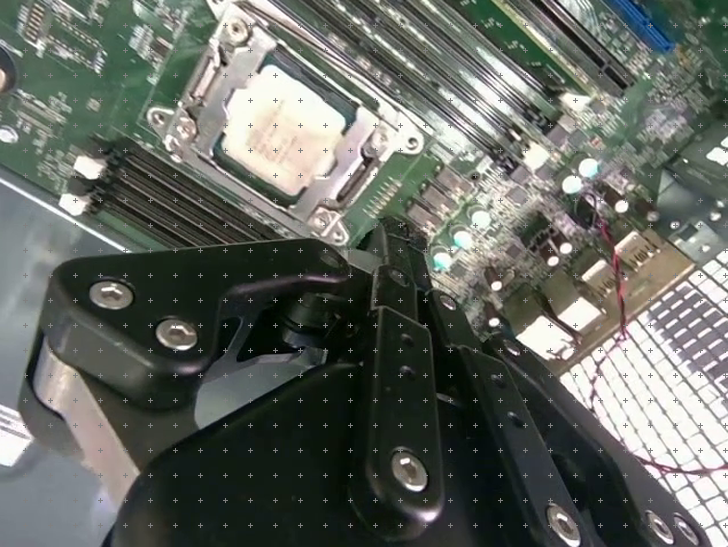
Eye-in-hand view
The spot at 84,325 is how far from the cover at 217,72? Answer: It comes to 14.4 centimeters.
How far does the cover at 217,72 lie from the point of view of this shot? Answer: Its depth is about 17.8 centimeters.
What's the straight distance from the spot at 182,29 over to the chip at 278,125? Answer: Straight line: 5.1 centimeters.
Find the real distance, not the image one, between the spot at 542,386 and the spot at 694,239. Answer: They're about 13.2 centimeters apart.
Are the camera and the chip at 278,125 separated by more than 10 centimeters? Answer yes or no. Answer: Yes
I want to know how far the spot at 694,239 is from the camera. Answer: I'd estimate 18.6 centimeters.
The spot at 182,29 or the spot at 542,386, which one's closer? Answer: The spot at 542,386.
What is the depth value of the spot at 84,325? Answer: 6.4 centimeters.
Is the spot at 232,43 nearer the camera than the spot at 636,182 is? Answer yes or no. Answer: Yes
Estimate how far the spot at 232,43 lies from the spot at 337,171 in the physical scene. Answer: Looks like 6.4 centimeters.
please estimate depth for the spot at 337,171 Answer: I'd say 19.7 centimeters.
